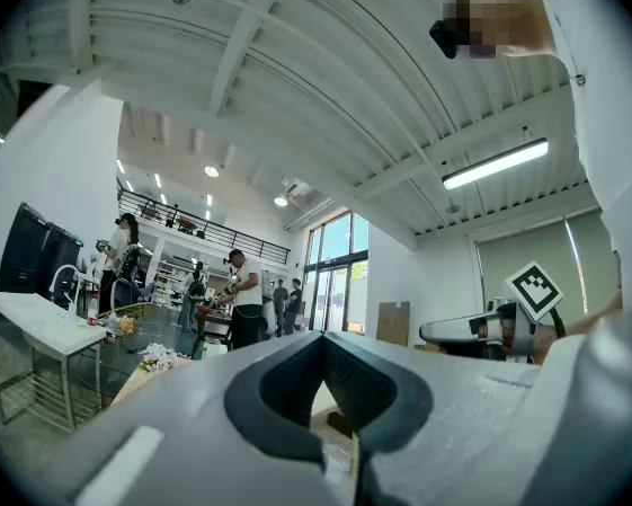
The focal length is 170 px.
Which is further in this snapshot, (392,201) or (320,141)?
(392,201)

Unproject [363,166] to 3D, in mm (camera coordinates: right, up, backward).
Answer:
(561, 1033, -1847)

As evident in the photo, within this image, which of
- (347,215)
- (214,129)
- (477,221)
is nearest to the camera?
(214,129)

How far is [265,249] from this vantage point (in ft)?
24.193

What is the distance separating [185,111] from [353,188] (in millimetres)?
2084

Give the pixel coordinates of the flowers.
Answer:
(160, 355)

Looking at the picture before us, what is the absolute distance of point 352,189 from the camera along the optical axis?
2.145 m

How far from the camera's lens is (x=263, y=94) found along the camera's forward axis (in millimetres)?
1148

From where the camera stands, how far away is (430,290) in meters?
2.725

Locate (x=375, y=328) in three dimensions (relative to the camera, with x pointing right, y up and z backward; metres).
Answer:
(1.265, -1.620, -3.363)

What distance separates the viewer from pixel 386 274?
3.586m

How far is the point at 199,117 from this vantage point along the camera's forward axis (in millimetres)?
1155

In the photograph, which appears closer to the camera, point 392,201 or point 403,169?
point 403,169

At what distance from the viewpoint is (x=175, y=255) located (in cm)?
548.2

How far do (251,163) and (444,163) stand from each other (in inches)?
262.44

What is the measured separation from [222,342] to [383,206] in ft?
9.936

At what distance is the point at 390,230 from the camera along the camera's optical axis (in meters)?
2.679

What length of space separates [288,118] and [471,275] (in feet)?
11.188
